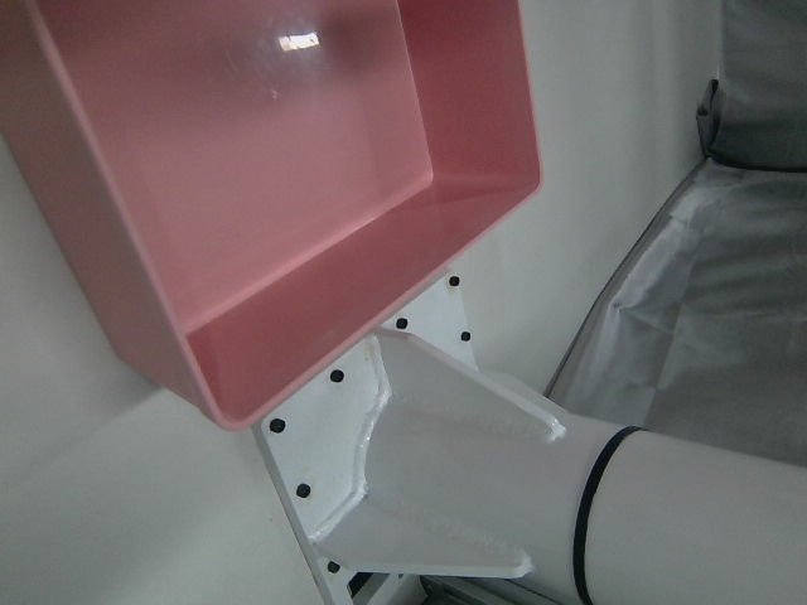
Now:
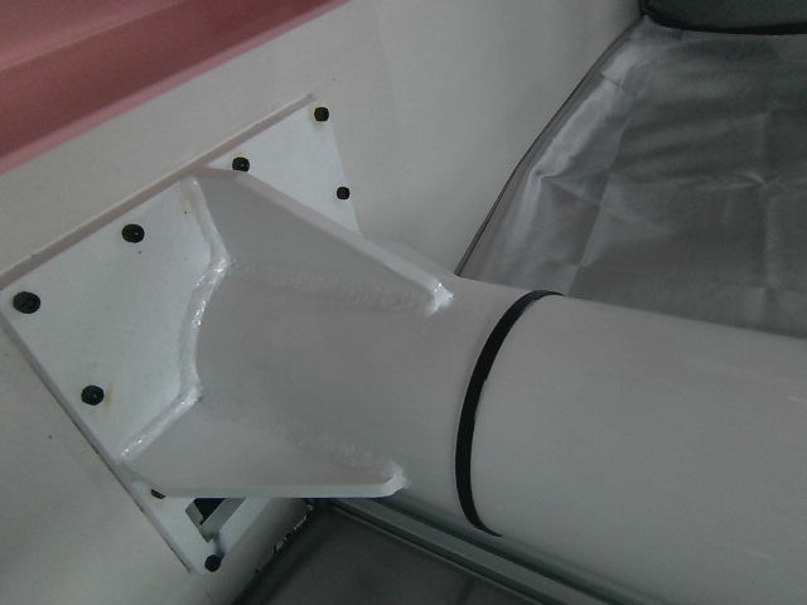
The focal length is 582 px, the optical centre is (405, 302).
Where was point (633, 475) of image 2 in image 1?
[702, 567]
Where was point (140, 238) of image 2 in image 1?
[341, 379]
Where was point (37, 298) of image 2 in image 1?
[283, 422]
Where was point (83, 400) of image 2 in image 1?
[297, 494]
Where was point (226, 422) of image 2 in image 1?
[388, 516]
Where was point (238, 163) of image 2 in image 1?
[400, 322]
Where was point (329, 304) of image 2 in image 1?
[472, 430]
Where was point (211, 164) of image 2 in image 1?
[383, 324]
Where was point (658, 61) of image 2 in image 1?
[722, 201]
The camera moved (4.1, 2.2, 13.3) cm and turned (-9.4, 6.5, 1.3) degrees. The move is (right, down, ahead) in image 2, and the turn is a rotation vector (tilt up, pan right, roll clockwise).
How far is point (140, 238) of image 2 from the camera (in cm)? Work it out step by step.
Same point in image 1: (341, 379)
Lens distortion: small
Without the rotation = (341, 379) rotated by (9.4, -6.5, -1.3) degrees = (274, 286)
Shift in x = 274 - 140 = 134 px
Pixels from centre = 274 - 405 = -131 px
Depth = (focal length * move right - pixels from centre * move ahead) / shift = (582 * 4.1 - (-131) * 13.3) / 134 = (2386.2 - (-1742.3)) / 134 = 4128.5 / 134 = 30.8 cm
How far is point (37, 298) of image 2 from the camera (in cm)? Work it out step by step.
Same point in image 1: (283, 422)
Lens distortion: small
Without the rotation = (283, 422) rotated by (9.4, -6.5, -1.3) degrees = (217, 330)
Shift in x = 217 - 37 = 180 px
Pixels from centre = 217 - 405 = -188 px
Depth = (focal length * move right - pixels from centre * move ahead) / shift = (582 * 4.1 - (-188) * 13.3) / 180 = (2386.2 - (-2500.4)) / 180 = 4886.6 / 180 = 27.1 cm
